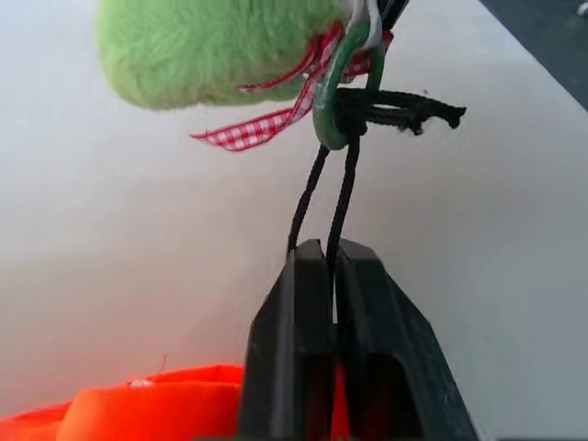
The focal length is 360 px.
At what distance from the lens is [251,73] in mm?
85

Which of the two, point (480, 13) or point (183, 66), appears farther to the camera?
point (480, 13)

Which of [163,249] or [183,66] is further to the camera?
[163,249]

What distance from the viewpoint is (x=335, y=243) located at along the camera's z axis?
9.2 centimetres

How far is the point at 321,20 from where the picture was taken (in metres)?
0.08

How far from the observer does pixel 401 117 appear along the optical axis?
3.14 inches

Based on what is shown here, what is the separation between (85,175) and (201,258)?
2.21 inches

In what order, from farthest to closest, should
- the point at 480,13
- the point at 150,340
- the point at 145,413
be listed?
the point at 480,13
the point at 150,340
the point at 145,413

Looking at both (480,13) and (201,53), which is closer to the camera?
(201,53)

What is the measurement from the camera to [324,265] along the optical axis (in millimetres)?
82

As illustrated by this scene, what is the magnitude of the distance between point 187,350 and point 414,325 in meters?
0.06

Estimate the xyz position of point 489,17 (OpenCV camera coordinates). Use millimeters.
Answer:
(134, -138, 238)

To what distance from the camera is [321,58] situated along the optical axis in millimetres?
82

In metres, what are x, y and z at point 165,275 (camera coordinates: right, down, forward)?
(-0.038, 0.016, 0.110)

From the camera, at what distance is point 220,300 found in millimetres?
107

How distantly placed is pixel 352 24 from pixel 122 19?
0.05 meters

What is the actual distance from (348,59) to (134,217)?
85 mm

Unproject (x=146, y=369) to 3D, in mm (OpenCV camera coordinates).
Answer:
(-38, 39, 93)

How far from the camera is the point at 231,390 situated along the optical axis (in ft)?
0.27

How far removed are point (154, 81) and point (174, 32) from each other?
0.041ft

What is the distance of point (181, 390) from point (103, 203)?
0.07 metres

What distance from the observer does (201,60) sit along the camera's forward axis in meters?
0.08

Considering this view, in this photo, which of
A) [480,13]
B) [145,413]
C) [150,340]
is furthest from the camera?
[480,13]
